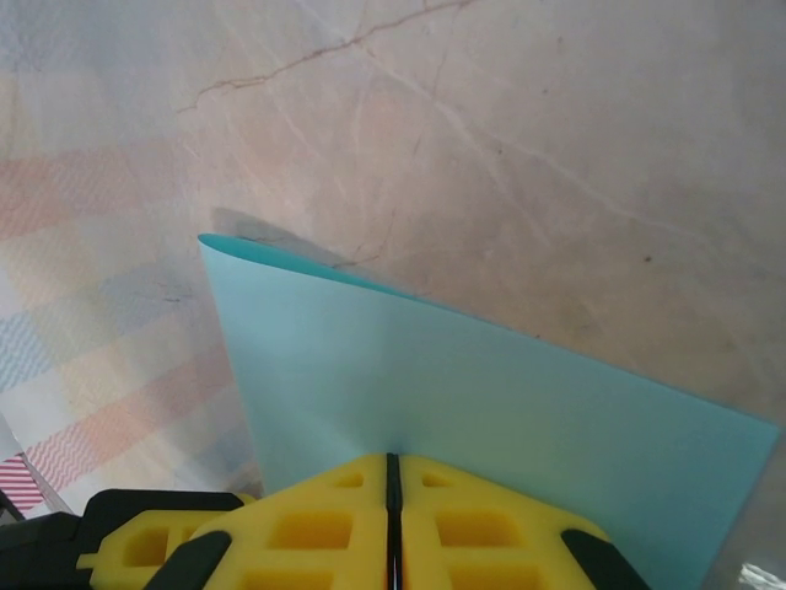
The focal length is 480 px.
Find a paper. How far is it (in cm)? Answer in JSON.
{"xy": [350, 368], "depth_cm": 8.6}
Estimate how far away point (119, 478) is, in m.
0.273
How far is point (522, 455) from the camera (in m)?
0.072
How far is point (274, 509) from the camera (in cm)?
6.8
